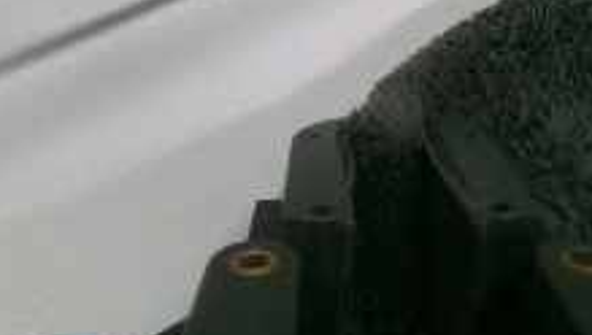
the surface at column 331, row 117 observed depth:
0.123 m
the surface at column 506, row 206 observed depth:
0.071 m
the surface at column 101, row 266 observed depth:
0.106 m
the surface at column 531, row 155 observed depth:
0.097 m
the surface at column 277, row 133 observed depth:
0.120 m
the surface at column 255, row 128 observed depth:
0.120 m
